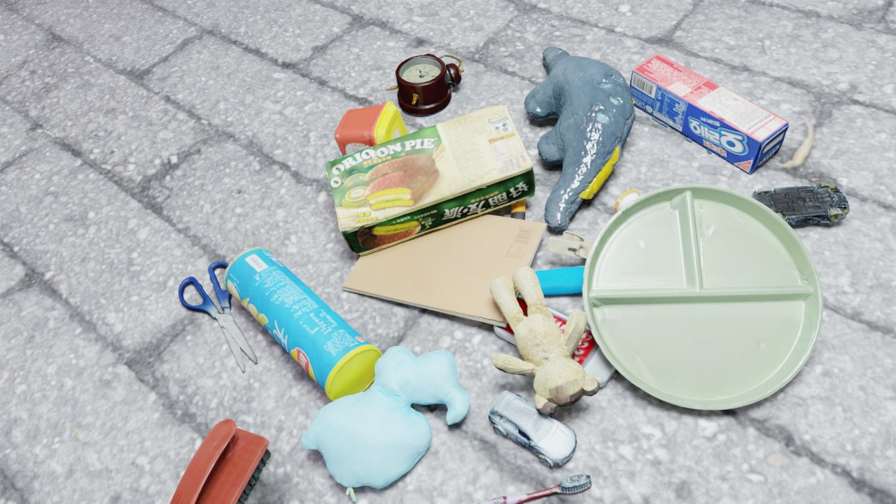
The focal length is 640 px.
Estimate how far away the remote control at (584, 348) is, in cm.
68.5
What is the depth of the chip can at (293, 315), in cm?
71.7
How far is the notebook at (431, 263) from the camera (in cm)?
76.7
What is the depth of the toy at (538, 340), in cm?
64.8
